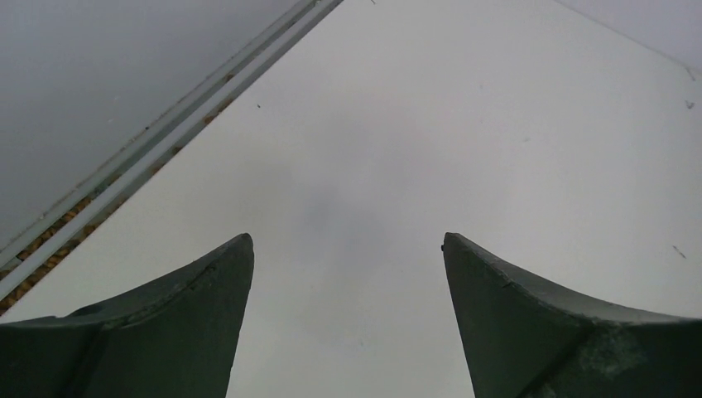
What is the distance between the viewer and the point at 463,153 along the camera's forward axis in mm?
317

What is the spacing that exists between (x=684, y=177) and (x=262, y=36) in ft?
1.470

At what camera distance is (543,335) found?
0.242 ft

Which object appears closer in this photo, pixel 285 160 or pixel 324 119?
pixel 285 160

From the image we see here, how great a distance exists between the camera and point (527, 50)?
40.2 centimetres

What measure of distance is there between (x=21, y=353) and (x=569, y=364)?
8.7 centimetres

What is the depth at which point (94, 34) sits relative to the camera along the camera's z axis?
235mm

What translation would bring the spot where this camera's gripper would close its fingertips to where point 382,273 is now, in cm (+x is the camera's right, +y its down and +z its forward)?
(2.3, 3.3, 10.5)

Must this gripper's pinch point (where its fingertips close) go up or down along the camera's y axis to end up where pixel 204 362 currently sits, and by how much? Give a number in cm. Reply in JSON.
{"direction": "down", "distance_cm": 2.8}

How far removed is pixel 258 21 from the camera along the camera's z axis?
372 millimetres

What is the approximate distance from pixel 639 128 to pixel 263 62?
39.4 cm

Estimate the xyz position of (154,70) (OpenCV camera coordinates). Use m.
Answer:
(-0.165, -0.108, 0.292)

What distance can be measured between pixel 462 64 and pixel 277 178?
0.769 ft

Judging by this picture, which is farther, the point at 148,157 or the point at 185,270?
the point at 148,157

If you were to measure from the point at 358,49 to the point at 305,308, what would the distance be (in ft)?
0.834

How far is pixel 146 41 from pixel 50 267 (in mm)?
176

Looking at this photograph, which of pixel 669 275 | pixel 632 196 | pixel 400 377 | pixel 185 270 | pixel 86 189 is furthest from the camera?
pixel 632 196

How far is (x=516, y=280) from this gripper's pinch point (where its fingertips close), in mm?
72

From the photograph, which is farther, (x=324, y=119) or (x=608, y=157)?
(x=608, y=157)

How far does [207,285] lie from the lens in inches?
3.96

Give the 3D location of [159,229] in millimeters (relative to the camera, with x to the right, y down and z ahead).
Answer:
(-133, 19, 242)

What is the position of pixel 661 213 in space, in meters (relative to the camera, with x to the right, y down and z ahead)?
(0.283, 0.011, 0.325)

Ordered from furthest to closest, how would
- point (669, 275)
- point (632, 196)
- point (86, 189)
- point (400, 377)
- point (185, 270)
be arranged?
point (632, 196)
point (669, 275)
point (86, 189)
point (400, 377)
point (185, 270)

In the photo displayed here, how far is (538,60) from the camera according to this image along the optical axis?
1.303ft

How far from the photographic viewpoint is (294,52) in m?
0.338

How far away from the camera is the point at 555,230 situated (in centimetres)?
29.6

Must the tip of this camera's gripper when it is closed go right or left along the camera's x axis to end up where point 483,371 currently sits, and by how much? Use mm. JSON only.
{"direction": "right", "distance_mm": 41}
